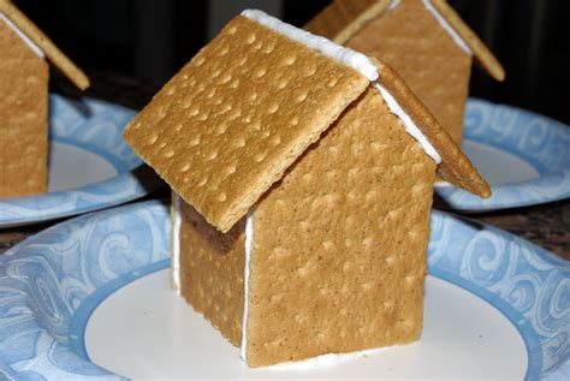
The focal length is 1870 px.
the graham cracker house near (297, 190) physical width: 103mm
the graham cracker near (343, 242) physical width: 63mm
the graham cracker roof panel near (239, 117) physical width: 69mm
